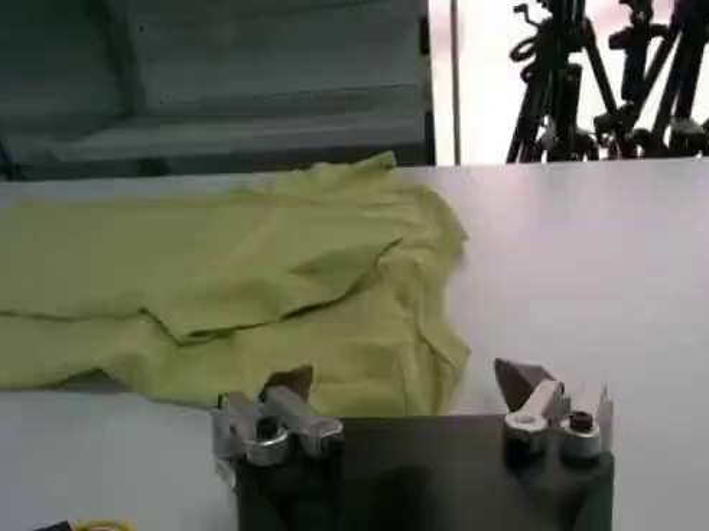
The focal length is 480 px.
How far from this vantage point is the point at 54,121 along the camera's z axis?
1208mm

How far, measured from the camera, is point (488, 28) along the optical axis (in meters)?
1.165

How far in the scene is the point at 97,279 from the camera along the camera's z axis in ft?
1.295

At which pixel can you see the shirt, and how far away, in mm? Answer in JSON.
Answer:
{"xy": [220, 290], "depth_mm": 347}

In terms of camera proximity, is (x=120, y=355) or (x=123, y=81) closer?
(x=120, y=355)

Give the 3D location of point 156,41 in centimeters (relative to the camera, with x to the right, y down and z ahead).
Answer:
(-53.6, -61.1, 135.9)

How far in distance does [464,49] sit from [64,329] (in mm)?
1131

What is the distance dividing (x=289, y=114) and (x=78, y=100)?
1.842ft

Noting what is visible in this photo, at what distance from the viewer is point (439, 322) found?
0.276 metres

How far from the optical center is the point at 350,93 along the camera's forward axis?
4.031 ft

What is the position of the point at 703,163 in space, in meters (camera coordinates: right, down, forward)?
(0.337, -0.099, 0.432)

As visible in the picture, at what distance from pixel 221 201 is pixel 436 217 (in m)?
0.236

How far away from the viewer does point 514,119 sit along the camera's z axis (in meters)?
1.238

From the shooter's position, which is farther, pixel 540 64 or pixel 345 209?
pixel 540 64

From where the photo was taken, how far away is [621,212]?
1.205 feet

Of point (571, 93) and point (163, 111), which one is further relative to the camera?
point (163, 111)

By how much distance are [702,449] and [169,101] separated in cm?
152.2

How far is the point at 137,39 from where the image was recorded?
4.504 feet
